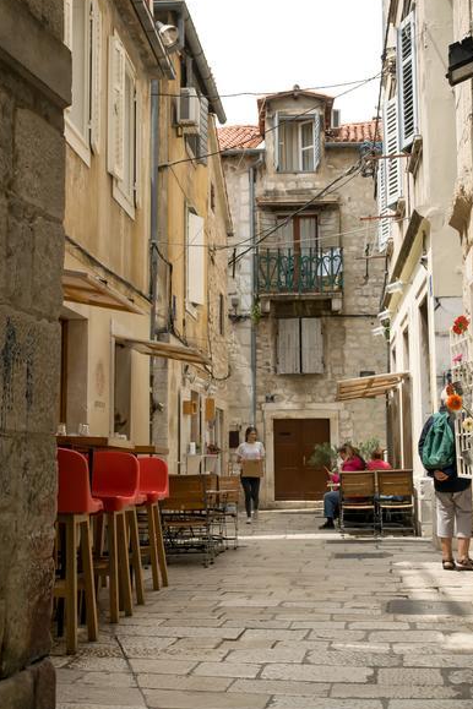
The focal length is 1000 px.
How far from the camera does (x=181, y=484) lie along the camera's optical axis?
9.45 meters

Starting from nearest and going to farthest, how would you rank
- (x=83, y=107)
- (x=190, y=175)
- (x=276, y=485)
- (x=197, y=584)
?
(x=197, y=584), (x=83, y=107), (x=190, y=175), (x=276, y=485)

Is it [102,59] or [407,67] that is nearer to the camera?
[102,59]

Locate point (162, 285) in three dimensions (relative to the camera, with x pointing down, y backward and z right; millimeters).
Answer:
(-982, -14239, -1060)

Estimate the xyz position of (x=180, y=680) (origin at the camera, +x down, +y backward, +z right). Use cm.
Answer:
(151, -465, -26)

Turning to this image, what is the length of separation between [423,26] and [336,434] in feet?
46.3

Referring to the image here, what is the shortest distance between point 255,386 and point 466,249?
17773 millimetres

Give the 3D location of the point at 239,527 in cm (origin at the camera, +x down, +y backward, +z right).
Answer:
(271, -1576, 5)

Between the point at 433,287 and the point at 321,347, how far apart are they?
13890mm

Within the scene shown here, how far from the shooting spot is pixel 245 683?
4.57 m

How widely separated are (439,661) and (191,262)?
483 inches

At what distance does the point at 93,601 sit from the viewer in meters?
5.58

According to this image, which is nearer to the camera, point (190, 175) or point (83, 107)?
point (83, 107)

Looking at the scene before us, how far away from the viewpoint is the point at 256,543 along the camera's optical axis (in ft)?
40.7

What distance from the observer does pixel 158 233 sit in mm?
13686

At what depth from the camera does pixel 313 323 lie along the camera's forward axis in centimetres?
2503

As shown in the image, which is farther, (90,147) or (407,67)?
(407,67)

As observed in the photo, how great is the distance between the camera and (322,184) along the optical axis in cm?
2584

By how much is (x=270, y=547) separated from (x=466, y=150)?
6.06 m

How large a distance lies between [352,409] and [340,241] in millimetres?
4310

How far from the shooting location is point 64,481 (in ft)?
17.4

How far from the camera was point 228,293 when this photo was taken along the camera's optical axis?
2498 centimetres

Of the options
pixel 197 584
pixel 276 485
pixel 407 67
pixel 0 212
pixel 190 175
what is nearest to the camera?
pixel 0 212
